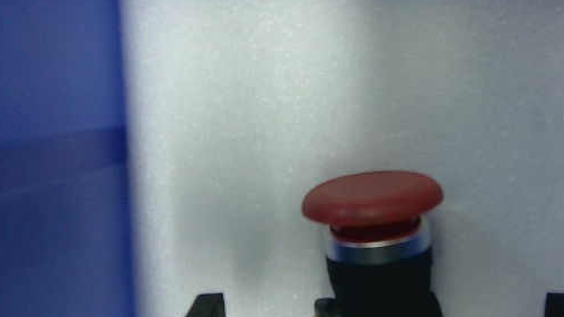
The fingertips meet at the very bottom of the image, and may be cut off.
- Is the red button left or right of the gripper, and by how much?
- 0.7 cm left
